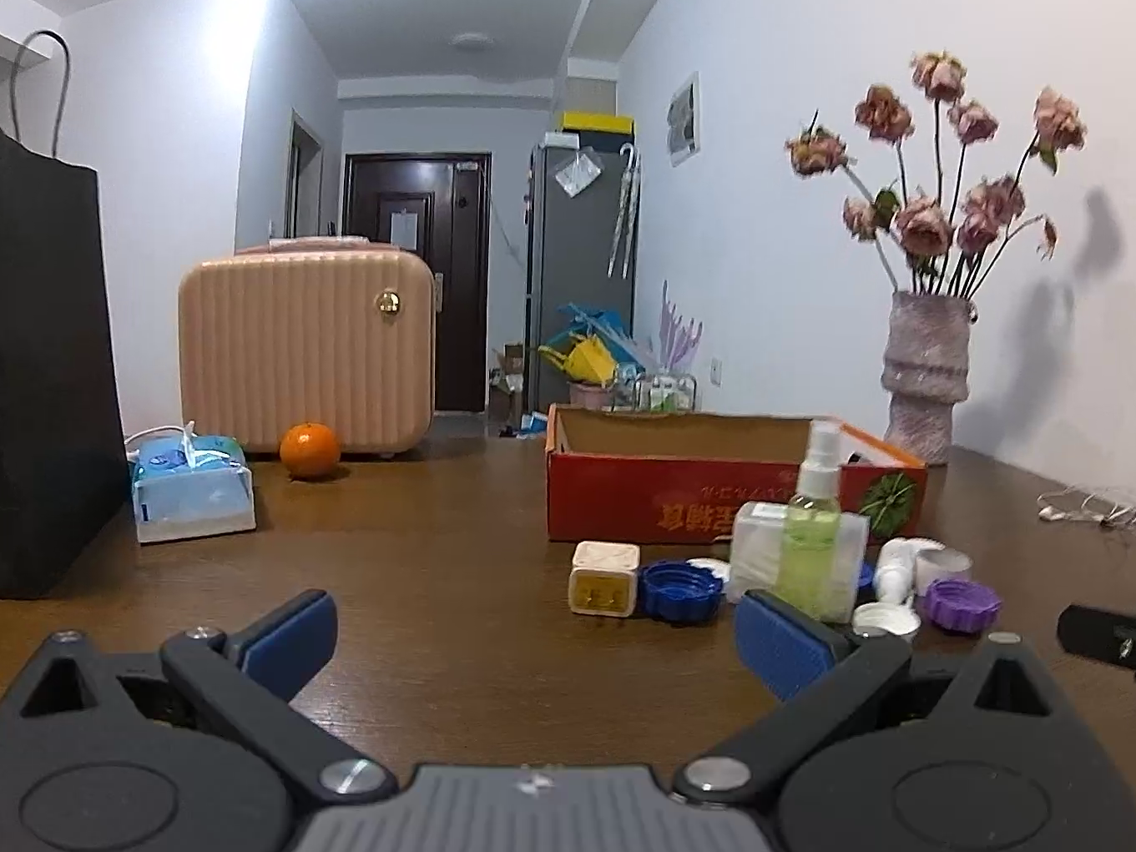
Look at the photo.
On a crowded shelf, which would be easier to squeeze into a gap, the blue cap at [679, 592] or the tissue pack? the blue cap
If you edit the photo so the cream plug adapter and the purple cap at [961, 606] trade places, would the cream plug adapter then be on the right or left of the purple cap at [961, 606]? right
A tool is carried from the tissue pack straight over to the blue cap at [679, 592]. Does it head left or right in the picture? right
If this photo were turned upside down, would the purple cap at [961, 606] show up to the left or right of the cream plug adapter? left
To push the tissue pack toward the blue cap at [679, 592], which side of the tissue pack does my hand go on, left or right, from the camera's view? left
